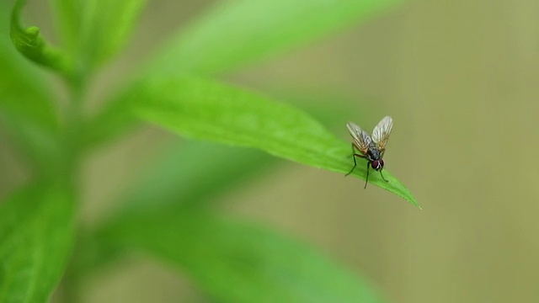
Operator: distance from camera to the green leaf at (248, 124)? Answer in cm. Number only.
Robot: 10.4
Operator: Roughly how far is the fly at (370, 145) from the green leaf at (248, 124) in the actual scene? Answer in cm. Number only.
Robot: 2.2
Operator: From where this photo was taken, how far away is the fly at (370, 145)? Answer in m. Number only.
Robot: 0.120
